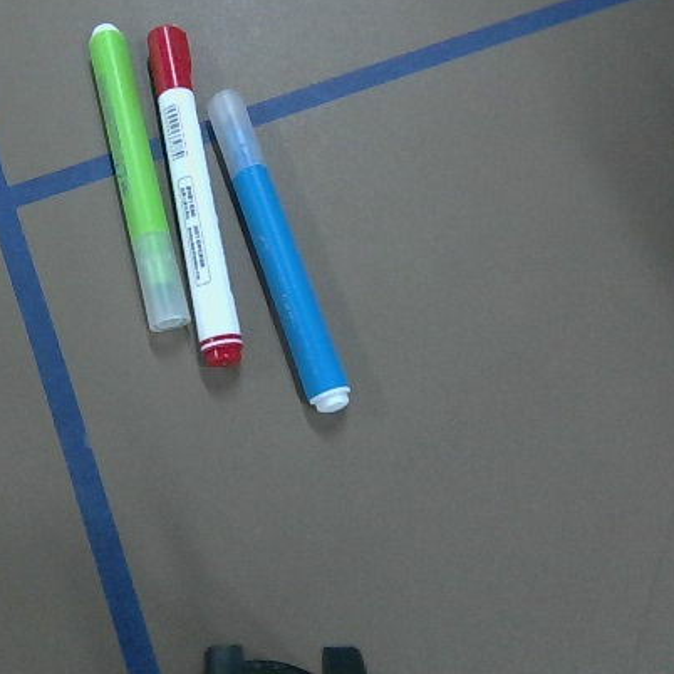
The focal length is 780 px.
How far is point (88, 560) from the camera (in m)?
0.266
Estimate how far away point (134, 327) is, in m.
0.295
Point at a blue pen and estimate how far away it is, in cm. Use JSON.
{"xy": [321, 373], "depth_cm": 27.6}
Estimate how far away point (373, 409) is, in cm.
28.5
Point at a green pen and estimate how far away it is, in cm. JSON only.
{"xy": [128, 133], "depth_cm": 30.9}
